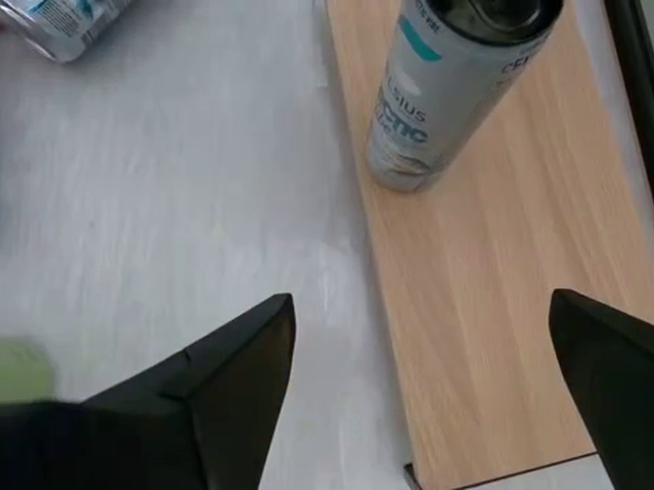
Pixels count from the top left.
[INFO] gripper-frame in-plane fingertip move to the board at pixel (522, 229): Right by 3.4 inches, down by 1.7 inches.
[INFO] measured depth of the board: 12.2 inches.
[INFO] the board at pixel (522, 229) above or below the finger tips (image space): Above.
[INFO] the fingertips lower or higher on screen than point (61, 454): Higher.
